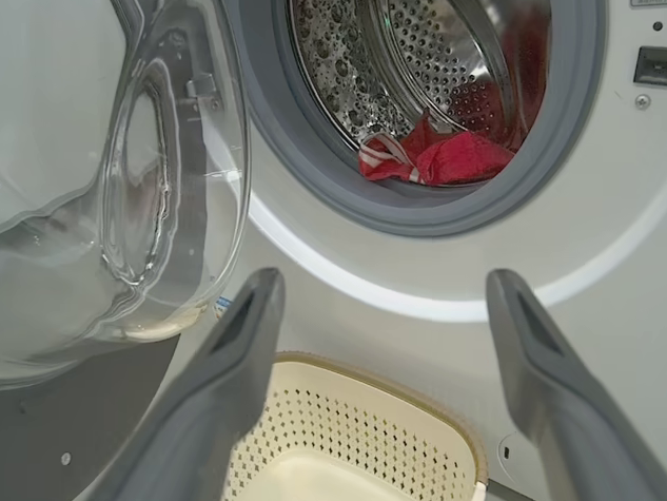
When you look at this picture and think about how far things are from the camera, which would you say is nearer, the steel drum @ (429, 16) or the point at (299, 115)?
The point at (299, 115).
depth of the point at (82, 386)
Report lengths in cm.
32.6 cm.
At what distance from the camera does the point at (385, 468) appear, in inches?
22.5 in.
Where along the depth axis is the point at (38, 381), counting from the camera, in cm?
29.4 cm.
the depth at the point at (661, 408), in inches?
15.0 in.
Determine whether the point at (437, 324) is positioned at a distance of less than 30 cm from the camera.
No.
